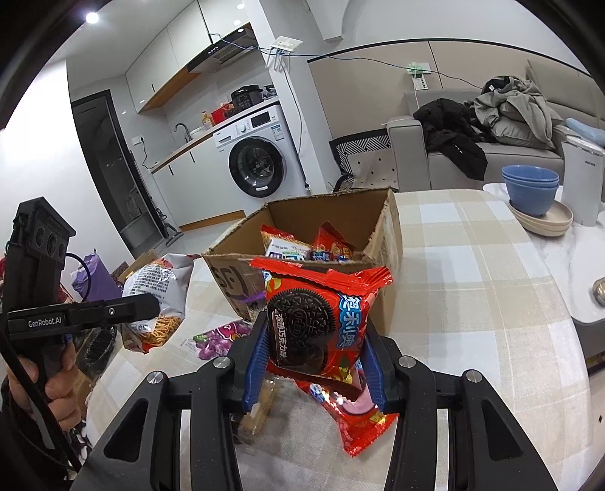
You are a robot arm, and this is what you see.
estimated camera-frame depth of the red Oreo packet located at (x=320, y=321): 3.8 in
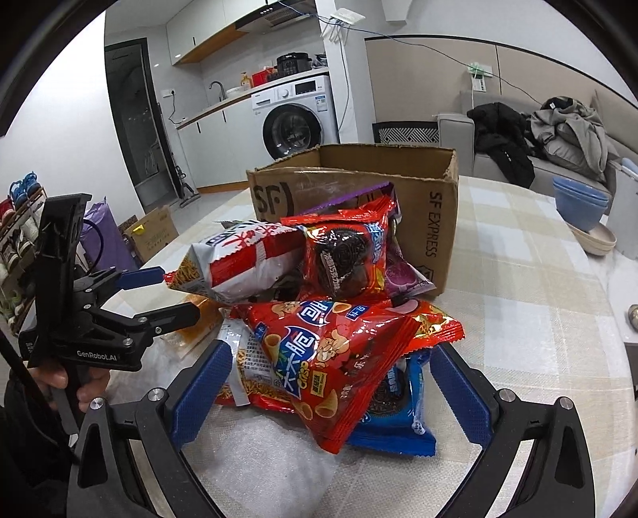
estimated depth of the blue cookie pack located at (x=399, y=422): 4.7 in
